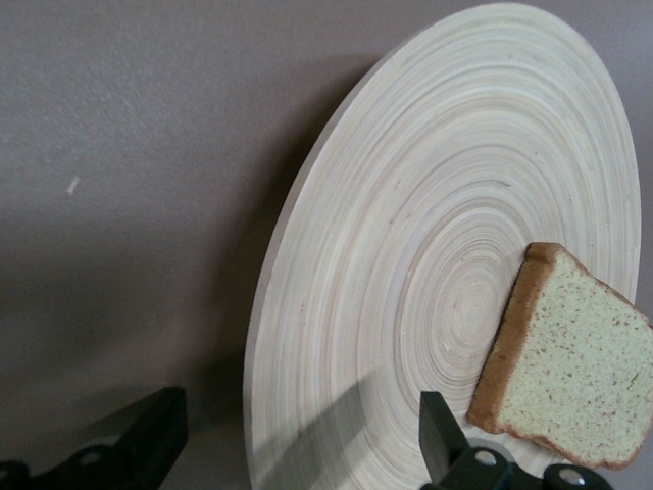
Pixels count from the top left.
1. Quick check: is the plate at (x=482, y=143) more than 30 centimetres away from the fingertips on the gripper, as the crow flies?
nope
2. is the plate at (x=482, y=143) down or up from the bread in the photo? one word answer
up
3. Comparing the gripper with the bread, is the gripper the one farther to the right?
nope
